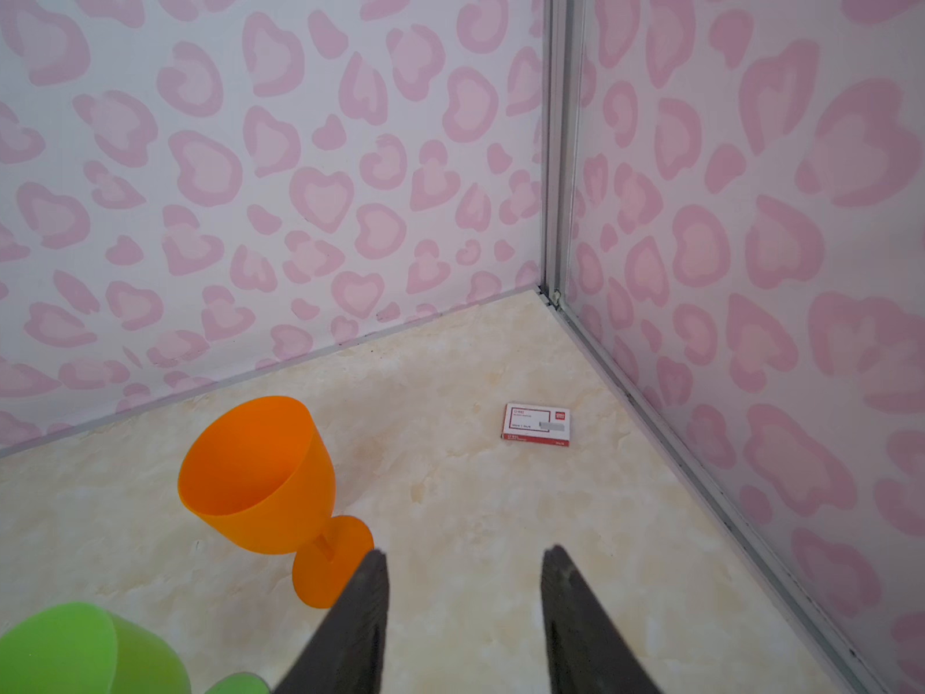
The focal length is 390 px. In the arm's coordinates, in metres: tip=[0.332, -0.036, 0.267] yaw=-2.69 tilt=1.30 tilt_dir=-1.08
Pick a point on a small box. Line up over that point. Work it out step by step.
Small box: pixel (531, 423)
Spot straight below the gripper: below the image
Error right in the image ≈ 0.045 m
Error up in the image ≈ 0.223 m
Image right, in the arm's axes = (cos(yaw), sin(yaw)) = (cos(-2.69), sin(-2.69)) = (-0.900, -0.436)
Image up, in the arm's axes = (-sin(yaw), cos(yaw)) = (0.436, -0.900)
Move = error right × image right + error up × image up = 0.045 × (-0.900, -0.436) + 0.223 × (0.436, -0.900) = (0.057, -0.220) m
Goal = tip + move = (0.332, -0.036) + (0.057, -0.220) = (0.389, -0.256) m
Length of the move = √(0.057² + (-0.220)²) = 0.227 m
Lined up to begin with (within 0.02 m)? 0.227 ≥ 0.02, so no
